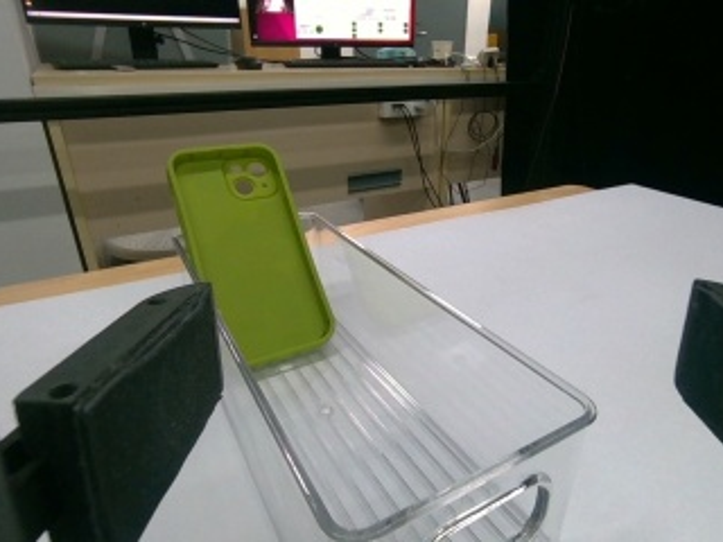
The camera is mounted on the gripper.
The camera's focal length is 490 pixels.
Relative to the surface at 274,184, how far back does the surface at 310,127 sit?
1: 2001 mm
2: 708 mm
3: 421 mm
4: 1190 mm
4

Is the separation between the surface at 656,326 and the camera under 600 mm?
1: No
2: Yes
2

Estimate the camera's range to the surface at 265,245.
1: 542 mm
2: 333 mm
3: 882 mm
2

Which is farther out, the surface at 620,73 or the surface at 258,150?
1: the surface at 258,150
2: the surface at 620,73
2

